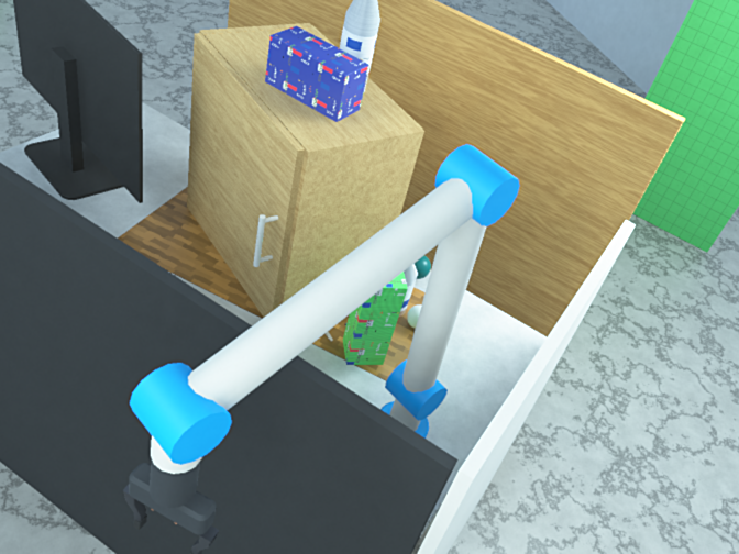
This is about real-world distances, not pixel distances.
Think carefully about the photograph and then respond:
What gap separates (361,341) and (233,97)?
49.9cm

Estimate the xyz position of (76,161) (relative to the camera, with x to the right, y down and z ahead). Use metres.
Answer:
(-0.644, -0.256, 1.649)

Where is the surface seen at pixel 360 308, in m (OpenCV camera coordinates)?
(-0.016, 0.057, 1.325)

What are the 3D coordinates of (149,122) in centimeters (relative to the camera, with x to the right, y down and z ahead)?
(-55.5, -39.0, 187.9)

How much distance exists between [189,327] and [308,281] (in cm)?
39.2

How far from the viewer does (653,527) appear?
6.588 ft

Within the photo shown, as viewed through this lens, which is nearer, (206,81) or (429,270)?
(206,81)

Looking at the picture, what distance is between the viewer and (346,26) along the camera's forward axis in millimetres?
1263

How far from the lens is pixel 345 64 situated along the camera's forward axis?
1.230 meters

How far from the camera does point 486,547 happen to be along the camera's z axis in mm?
1866

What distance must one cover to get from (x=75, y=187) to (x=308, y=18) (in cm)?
76.4

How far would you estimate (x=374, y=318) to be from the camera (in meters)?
1.335

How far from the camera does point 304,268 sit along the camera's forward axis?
1.371 m

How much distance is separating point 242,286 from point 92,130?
1.505 ft

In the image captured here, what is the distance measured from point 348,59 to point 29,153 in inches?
33.47

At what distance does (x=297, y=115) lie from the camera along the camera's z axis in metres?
1.250

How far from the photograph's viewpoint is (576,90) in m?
1.648

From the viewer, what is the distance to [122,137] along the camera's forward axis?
4.808ft

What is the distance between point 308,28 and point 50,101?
63.3 cm
